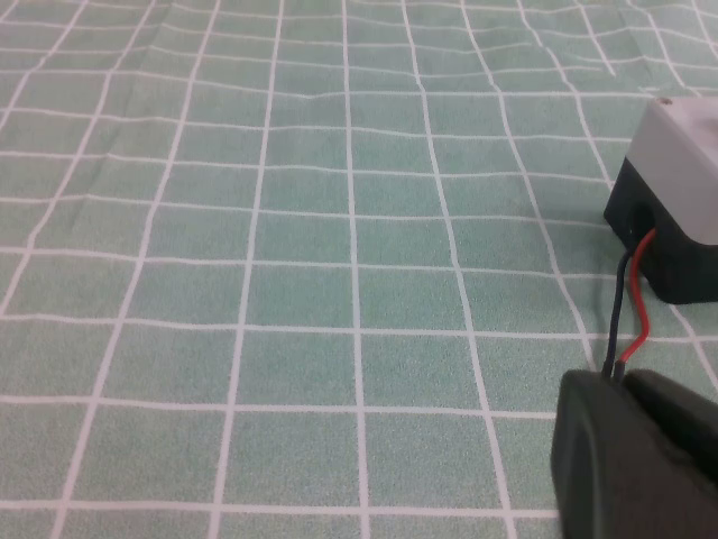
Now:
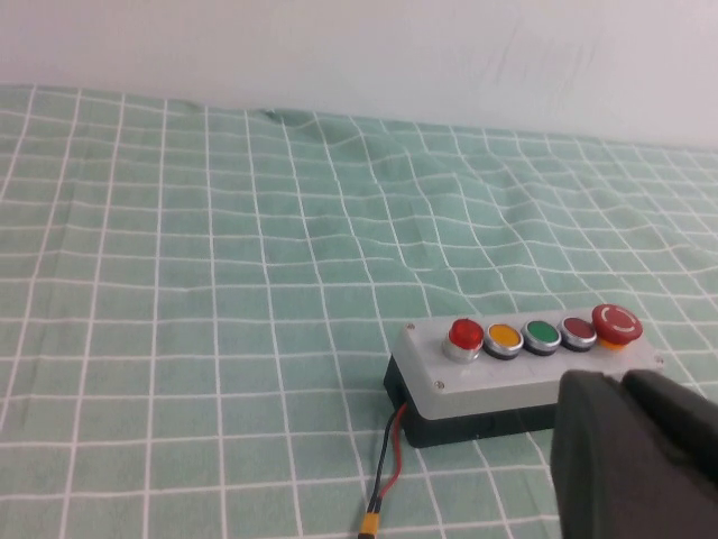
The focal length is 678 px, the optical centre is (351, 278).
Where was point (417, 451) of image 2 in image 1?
[673, 308]
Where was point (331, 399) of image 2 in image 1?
[523, 229]
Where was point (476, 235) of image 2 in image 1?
[717, 54]
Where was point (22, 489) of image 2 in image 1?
[59, 307]
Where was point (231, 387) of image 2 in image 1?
[371, 208]
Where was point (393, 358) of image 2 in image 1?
[628, 165]
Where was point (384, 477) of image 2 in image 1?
[622, 338]
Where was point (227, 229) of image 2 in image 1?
[366, 38]
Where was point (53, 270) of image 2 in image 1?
[138, 64]
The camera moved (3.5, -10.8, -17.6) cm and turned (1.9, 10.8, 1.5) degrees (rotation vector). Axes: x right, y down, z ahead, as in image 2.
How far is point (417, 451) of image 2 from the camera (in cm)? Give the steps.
In image 1: (673, 308)
Lens distortion: small
With the camera's turn undone = (673, 308) rotated by (-1.9, -10.8, -1.5) degrees = (529, 322)
Parallax in y = 322 - 451 = -129 px
Pixels from centre = 322 - 278 = 44 px
Depth = (focal length * move down - pixels from centre * move ahead) / parallax = (678 * (-10.8) - 44 * (-17.6)) / (-129) = (-7322.4 - (-774.4)) / (-129) = -6548 / (-129) = 50.8 cm
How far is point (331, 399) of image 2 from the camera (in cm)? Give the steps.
In image 1: (523, 229)
Lens distortion: small
With the camera's turn undone = (523, 229) rotated by (-1.9, -10.8, -1.5) degrees = (391, 250)
Parallax in y = 250 - 399 = -149 px
Pixels from centre = 250 - 278 = -28 px
Depth = (focal length * move down - pixels from centre * move ahead) / parallax = (678 * (-10.8) - (-28) * (-17.6)) / (-149) = (-7322.4 - 492.8) / (-149) = -7815.2 / (-149) = 52.5 cm
